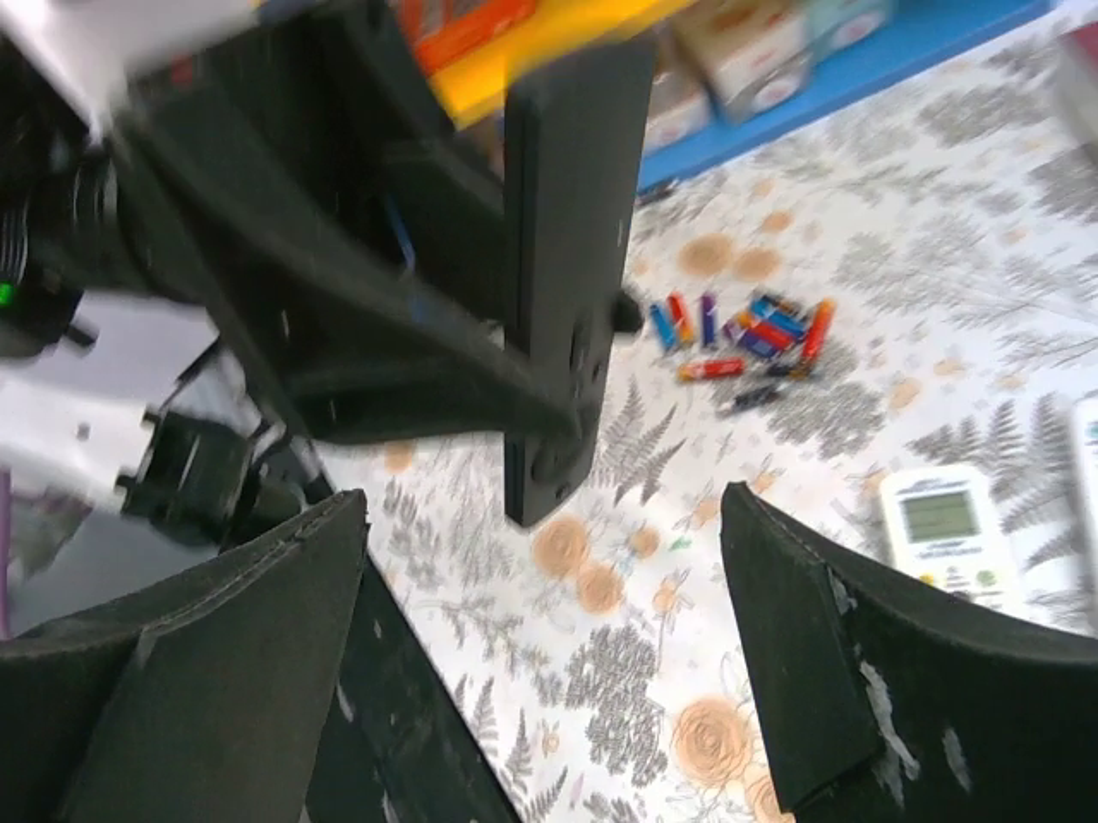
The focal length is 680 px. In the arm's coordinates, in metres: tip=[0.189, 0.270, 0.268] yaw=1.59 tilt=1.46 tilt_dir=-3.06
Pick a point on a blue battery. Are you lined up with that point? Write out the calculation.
Blue battery: pixel (657, 312)
Where the gripper would land if lowered vertically: (776, 700)
Gap right in the image ≈ -0.037 m
Gap up in the image ≈ 0.264 m
Image right, in the arm's axes = (cos(yaw), sin(yaw)) = (cos(1.59), sin(1.59)) = (-0.019, 1.000)
Image up, in the arm's axes = (-sin(yaw), cos(yaw)) = (-1.000, -0.019)
Move = gap right · image right + gap up · image up = -0.037 · (-0.019, 1.000) + 0.264 · (-1.000, -0.019) = (-0.263, -0.042) m
Goal = tip + move = (0.189, 0.270) + (-0.263, -0.042) = (-0.074, 0.228) m
Distance to move = √((-0.263)² + (-0.042)²) = 0.266 m
Lined up (within 0.02 m)? 0.266 ≥ 0.02, so no
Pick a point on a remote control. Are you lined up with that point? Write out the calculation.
Remote control: pixel (947, 539)
Where the gripper would land if lowered vertically: (776, 700)
Gap right in the image ≈ 0.095 m
Gap up in the image ≈ 0.061 m
Image right, in the arm's axes = (cos(yaw), sin(yaw)) = (cos(1.59), sin(1.59)) = (-0.019, 1.000)
Image up, in the arm's axes = (-sin(yaw), cos(yaw)) = (-1.000, -0.019)
Move = gap right · image right + gap up · image up = 0.095 · (-0.019, 1.000) + 0.061 · (-1.000, -0.019) = (-0.063, 0.094) m
Goal = tip + move = (0.189, 0.270) + (-0.063, 0.094) = (0.126, 0.364) m
Distance to move = √((-0.063)² + 0.094²) = 0.113 m
Lined up (within 0.02 m)? 0.113 ≥ 0.02, so no
